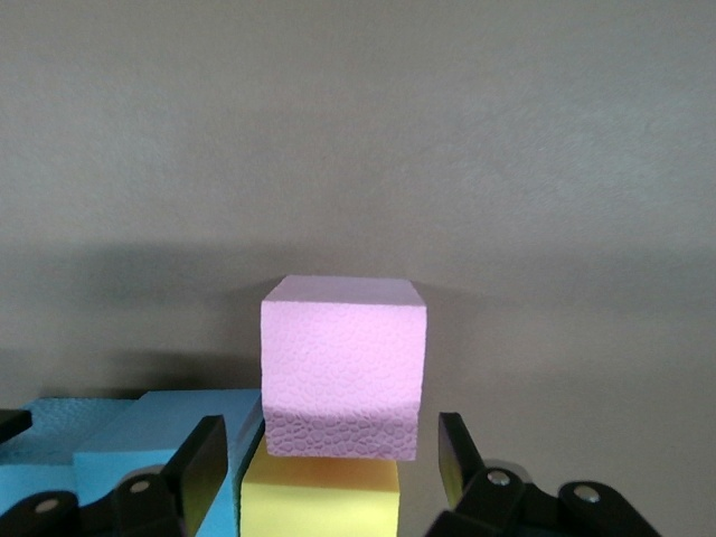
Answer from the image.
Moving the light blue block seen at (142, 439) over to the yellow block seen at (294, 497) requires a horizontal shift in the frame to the right.
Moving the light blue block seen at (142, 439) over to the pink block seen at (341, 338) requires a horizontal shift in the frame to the right.
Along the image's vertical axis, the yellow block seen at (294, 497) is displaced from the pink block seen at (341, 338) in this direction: down.
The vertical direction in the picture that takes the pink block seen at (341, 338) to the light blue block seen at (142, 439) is down.
